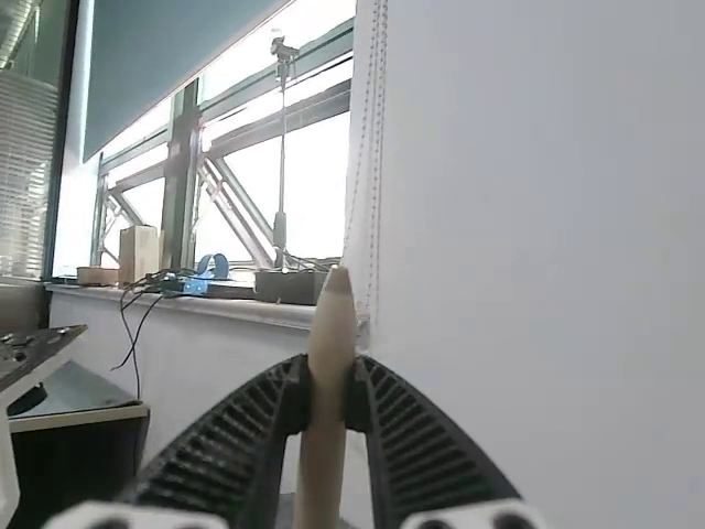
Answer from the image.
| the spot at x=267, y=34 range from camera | 118.9 centimeters. |
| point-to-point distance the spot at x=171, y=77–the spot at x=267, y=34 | 33.5 centimeters. |
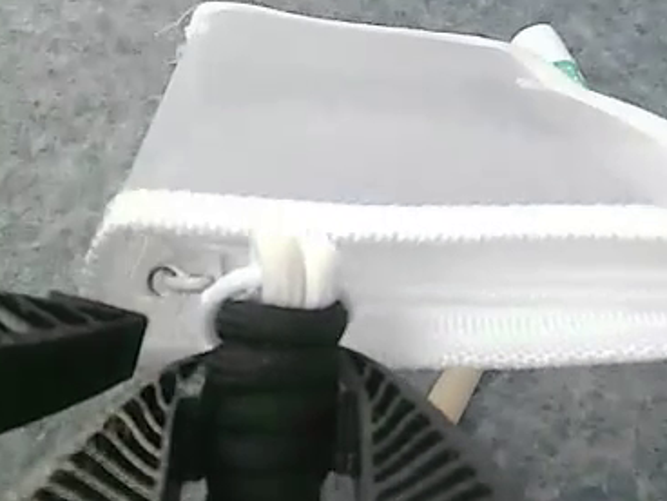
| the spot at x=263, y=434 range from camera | 11.5 centimeters. |
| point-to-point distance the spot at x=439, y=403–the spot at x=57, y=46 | 23.6 centimeters. |
